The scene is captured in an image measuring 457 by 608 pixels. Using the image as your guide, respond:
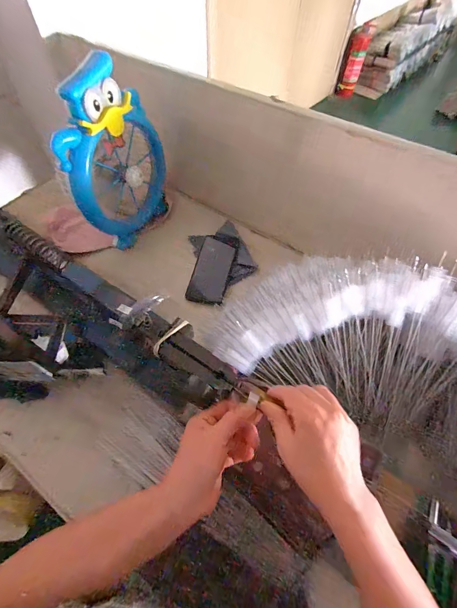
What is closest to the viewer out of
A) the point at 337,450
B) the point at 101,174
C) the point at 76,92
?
the point at 337,450

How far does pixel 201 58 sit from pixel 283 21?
811mm

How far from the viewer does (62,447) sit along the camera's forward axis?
1.530 ft

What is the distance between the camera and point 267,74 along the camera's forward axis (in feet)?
6.46

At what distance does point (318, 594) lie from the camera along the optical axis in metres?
0.37

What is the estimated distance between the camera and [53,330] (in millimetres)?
436

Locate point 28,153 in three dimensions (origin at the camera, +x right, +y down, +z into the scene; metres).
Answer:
(-0.741, -0.556, 1.132)

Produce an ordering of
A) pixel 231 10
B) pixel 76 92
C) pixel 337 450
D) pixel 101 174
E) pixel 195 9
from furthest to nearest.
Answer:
1. pixel 231 10
2. pixel 195 9
3. pixel 101 174
4. pixel 76 92
5. pixel 337 450

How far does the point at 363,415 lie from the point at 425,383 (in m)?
0.10

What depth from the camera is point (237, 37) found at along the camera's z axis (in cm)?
171.1

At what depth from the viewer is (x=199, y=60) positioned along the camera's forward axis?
1365 millimetres

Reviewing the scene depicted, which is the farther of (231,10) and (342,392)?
(231,10)

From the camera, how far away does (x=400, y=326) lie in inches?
16.05

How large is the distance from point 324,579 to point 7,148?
1.44m

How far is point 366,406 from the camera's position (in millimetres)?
451

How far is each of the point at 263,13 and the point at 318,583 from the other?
7.714 ft

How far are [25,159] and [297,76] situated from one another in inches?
80.49

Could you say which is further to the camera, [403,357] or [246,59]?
[246,59]

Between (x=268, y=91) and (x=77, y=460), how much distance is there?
92.44 inches

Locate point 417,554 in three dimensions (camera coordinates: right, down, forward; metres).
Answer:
(0.228, 0.303, 0.369)

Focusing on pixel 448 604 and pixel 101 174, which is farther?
pixel 101 174

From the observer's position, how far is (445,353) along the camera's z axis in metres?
0.43

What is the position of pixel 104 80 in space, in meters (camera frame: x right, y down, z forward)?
(-0.195, -0.350, 0.479)
